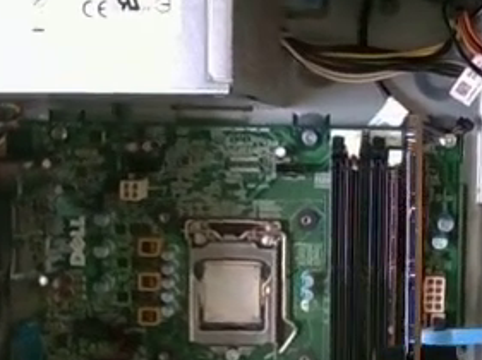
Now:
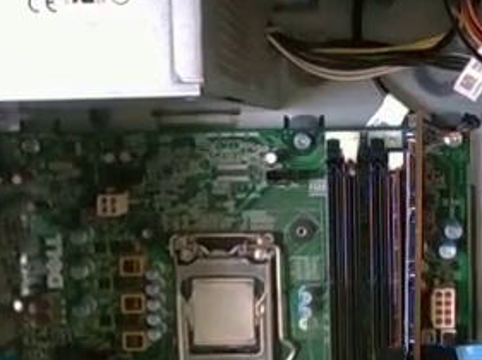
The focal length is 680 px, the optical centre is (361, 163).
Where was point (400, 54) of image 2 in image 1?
[402, 60]
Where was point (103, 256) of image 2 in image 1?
[123, 237]
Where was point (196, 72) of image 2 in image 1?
[226, 74]
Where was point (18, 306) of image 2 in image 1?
[43, 280]
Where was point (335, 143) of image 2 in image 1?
[339, 140]
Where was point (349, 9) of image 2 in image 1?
[356, 16]
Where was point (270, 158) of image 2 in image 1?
[279, 152]
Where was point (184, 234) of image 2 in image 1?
[198, 219]
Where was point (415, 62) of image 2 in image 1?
[416, 68]
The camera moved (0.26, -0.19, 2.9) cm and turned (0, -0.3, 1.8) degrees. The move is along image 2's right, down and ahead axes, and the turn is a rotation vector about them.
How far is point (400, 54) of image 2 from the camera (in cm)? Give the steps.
Match in image 1: (402, 60)
Lens distortion: small
With the camera's turn undone = (402, 60) rotated by (0, 0.3, -1.8) degrees = (402, 59)
Parallax in y = 59 - 54 = 5 px, too small to triangulate
Depth by eye ~ 32.4 cm
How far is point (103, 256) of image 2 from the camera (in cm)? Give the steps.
Match in image 1: (123, 237)
Lens distortion: small
With the camera's turn undone = (123, 237) rotated by (0, 0.3, -1.8) degrees = (129, 244)
Parallax in x = 129 - 103 = 26 px
Pixels from centre = 129 - 361 = -232 px
Depth = (focal length * move right - pixels from centre * move ahead) / parallax = (680 * 0.26 - (-232) * 2.9) / 26 = (176.8 - (-672.8)) / 26 = 849.6 / 26 = 32.7 cm
